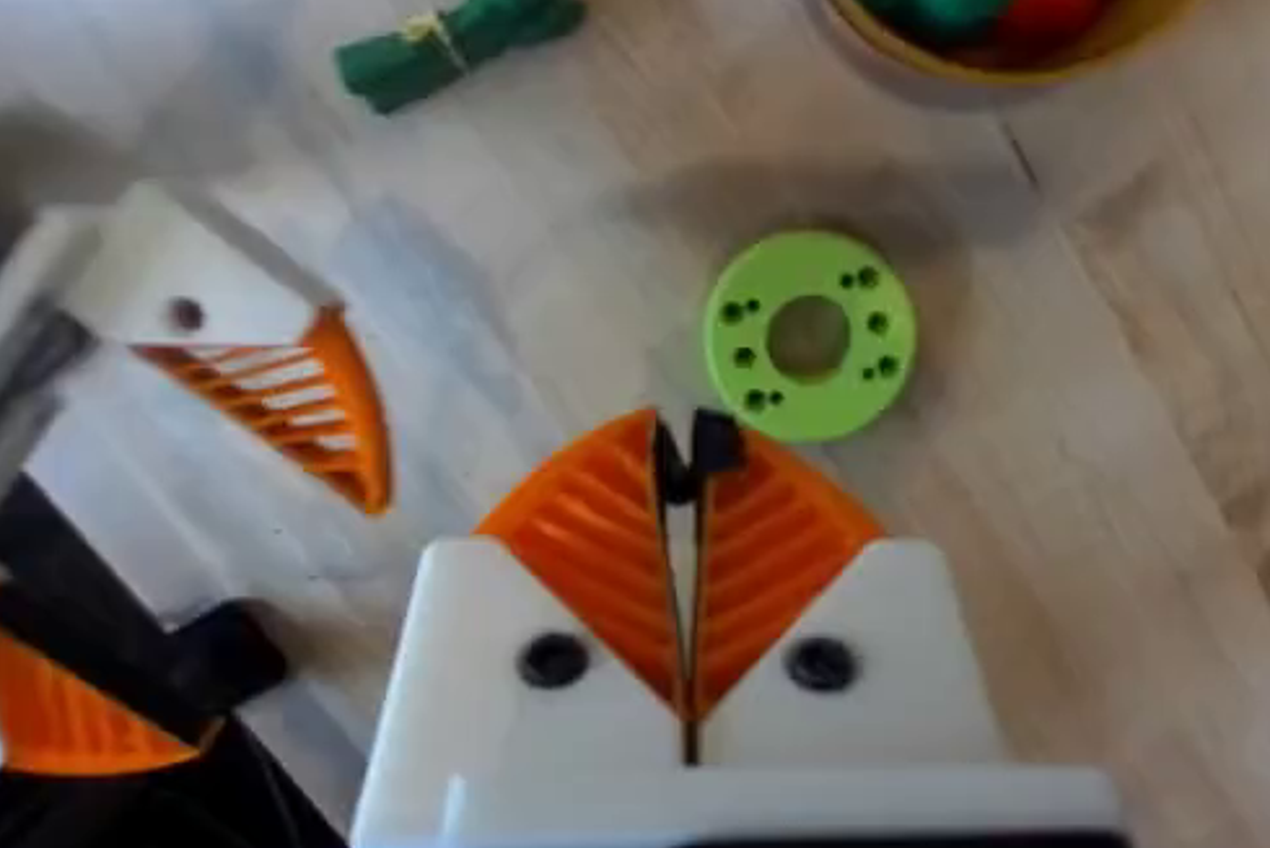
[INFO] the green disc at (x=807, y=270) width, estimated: 8.8 centimeters
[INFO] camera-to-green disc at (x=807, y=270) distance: 39.5 centimeters
